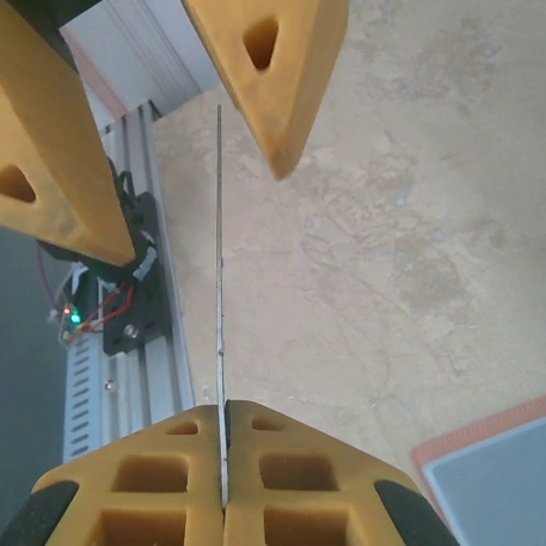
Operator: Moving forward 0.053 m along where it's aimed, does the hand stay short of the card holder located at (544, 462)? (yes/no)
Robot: yes
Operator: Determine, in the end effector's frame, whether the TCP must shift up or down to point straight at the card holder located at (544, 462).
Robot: Move the gripper down.
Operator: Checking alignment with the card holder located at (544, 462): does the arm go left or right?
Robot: Easy: right.
